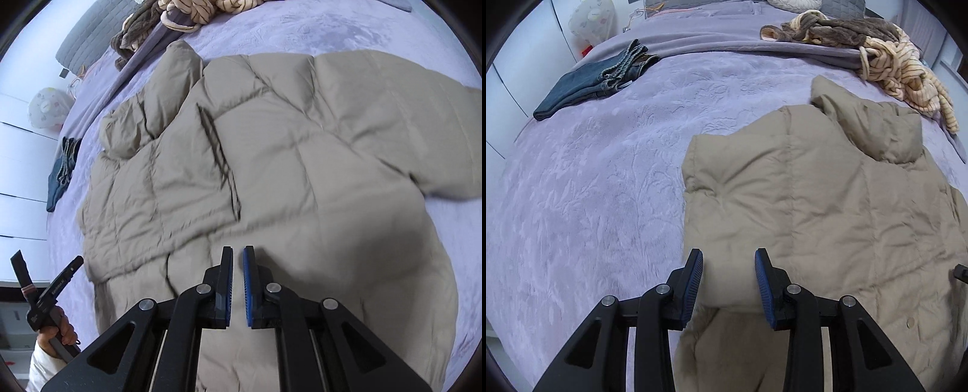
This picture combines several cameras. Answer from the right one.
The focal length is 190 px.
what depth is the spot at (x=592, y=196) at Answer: The depth is 19.4 cm.
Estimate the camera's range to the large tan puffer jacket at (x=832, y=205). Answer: Looks like 16.2 cm.
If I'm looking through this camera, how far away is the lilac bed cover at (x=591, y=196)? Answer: It's 19.4 cm away.
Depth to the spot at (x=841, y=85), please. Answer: The depth is 30.8 cm.
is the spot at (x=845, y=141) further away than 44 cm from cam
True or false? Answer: false
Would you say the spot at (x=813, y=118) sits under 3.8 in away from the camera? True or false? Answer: false
